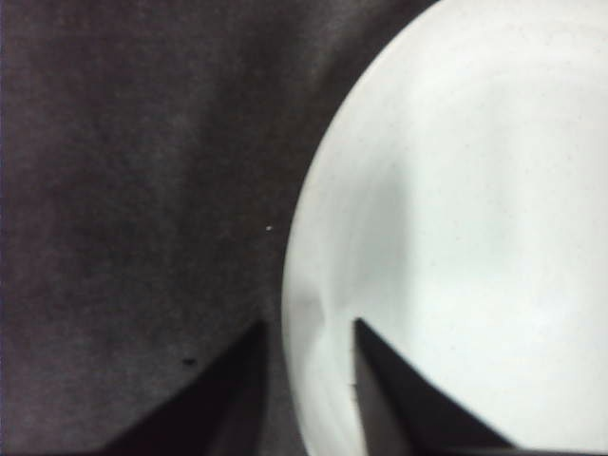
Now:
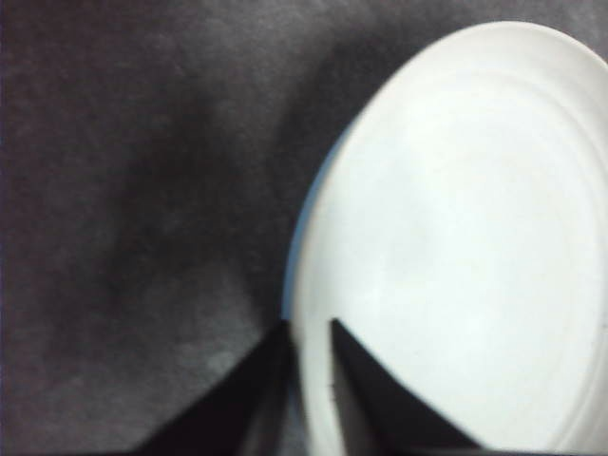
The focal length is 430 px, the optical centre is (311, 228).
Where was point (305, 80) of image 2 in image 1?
out of view
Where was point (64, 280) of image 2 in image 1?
out of view
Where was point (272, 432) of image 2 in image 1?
on the gripper
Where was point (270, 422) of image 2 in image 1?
on the gripper
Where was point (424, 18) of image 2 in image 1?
out of view
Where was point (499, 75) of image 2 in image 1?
out of view
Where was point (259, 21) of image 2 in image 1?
out of view
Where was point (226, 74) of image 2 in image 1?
out of view
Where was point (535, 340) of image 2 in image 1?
out of view
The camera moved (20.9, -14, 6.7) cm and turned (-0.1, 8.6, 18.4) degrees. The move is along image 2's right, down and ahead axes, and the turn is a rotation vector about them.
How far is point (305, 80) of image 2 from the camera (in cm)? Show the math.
In image 1: out of view, so can't triangulate
Depth by eye ≈ 16.7 cm
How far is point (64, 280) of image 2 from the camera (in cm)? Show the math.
In image 1: out of view, so can't triangulate
Depth by eye ≈ 13.5 cm
